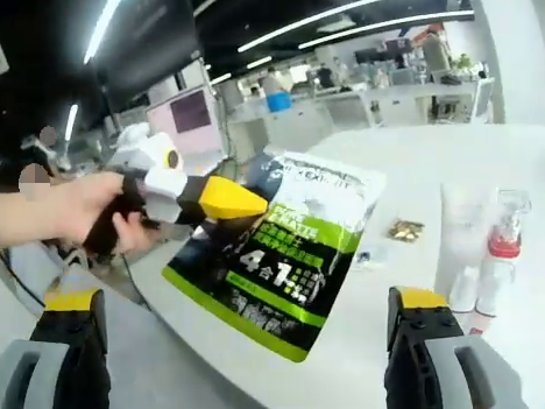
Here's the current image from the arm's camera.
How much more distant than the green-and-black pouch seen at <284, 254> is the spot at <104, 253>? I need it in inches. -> 1.6
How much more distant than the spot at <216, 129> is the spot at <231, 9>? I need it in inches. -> 90.5
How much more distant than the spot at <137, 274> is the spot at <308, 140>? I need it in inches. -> 89.9
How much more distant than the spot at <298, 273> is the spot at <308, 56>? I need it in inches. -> 168.3
